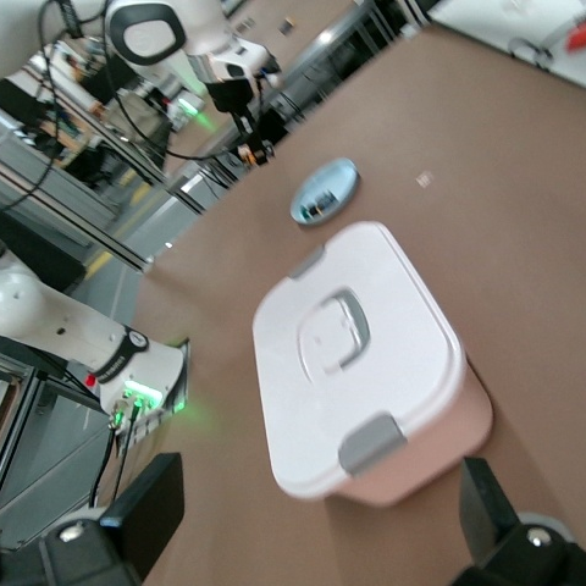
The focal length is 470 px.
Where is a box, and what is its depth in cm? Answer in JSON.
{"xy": [354, 366], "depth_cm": 50.1}
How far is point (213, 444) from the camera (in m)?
0.82
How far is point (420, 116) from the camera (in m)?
1.05
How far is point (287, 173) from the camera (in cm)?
130.6
